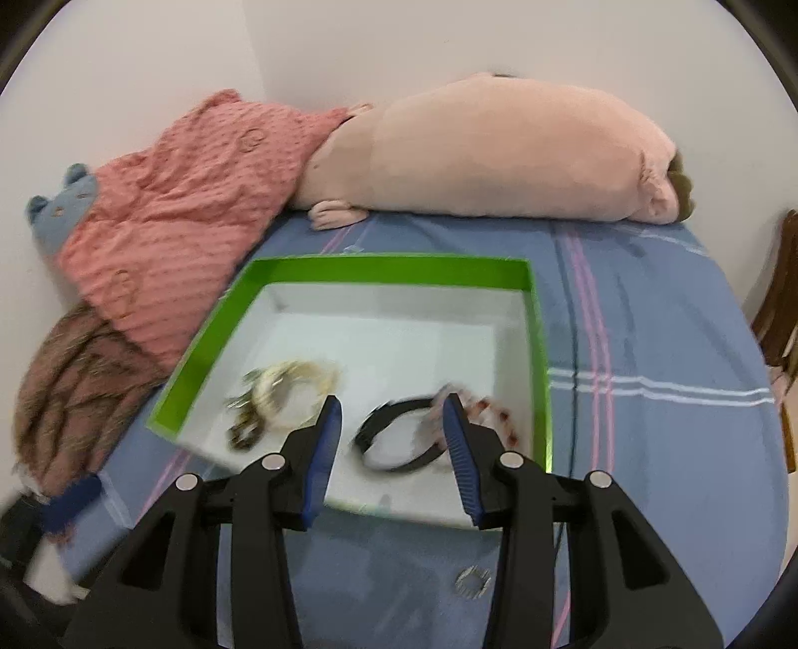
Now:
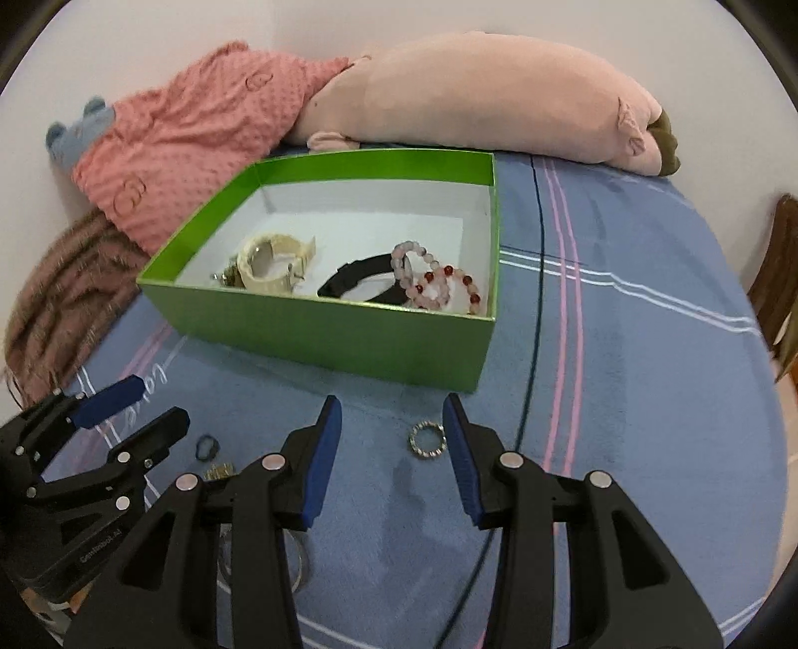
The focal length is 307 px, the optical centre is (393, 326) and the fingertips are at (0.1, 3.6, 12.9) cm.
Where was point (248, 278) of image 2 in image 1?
[271, 414]
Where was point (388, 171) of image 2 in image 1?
[410, 277]
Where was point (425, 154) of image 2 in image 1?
[451, 260]
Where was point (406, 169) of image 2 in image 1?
[430, 274]
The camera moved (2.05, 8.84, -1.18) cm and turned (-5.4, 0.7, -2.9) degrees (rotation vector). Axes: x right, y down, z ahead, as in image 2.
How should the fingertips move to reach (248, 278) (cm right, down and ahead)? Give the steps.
Match in image 1: (271, 414)
Lens distortion: too large to triangulate
Estimated depth ≈ 23.6 cm
Right of the camera ≈ -12.3 cm
Down from the camera ≈ -4.0 cm
From the fingertips = (right, down, depth) - fingertips = (-12.3, -4.0, 23.6) - (0.1, 3.6, 12.9) = (-12.4, -7.6, 10.7) cm
Is that point where the fingertips would close? no
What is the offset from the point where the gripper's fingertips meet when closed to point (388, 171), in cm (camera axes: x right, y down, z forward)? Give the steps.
Match in image 1: (410, 277)
Lens distortion: too large to triangulate
Estimated depth ≈ 28.5 cm
Right of the camera ≈ -0.5 cm
Down from the camera ≈ -15.7 cm
From the fingertips = (right, down, depth) - fingertips = (-0.5, -15.7, 28.5) - (0.1, 3.6, 12.9) = (-0.6, -19.3, 15.6) cm
Is that point where the fingertips would close? no
